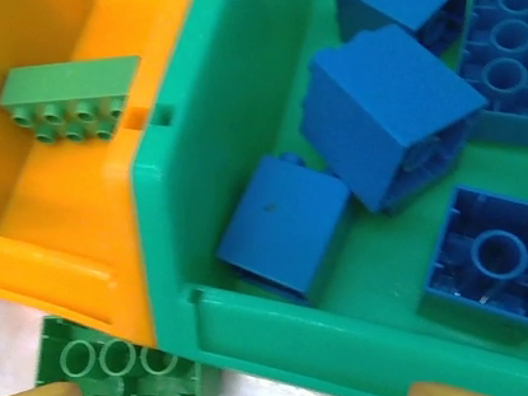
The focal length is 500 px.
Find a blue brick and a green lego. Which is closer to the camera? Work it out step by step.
Blue brick: at (387, 111), depth ~ 13.2 cm
Green lego: at (112, 369), depth ~ 17.3 cm
Depths: 13.2 < 17.3
Answer: blue brick
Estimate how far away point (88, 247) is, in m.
0.212
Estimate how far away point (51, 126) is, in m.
0.223
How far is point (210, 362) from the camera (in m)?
0.149
